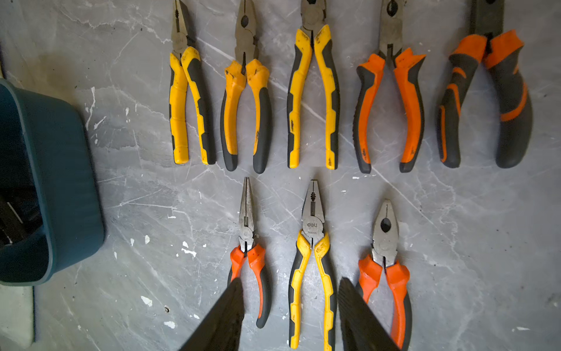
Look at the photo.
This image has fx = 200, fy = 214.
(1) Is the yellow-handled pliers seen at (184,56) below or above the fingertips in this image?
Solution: The yellow-handled pliers seen at (184,56) appears above the fingertips in the image.
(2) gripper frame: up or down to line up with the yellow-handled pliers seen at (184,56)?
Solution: Move up.
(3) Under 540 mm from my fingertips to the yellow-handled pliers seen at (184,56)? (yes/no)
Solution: Yes.
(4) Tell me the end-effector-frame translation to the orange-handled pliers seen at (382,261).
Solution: You'd move 3.6 in to the right, 2.5 in down and 2.9 in forward.
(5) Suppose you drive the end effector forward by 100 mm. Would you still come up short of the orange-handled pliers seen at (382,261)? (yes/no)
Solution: No.
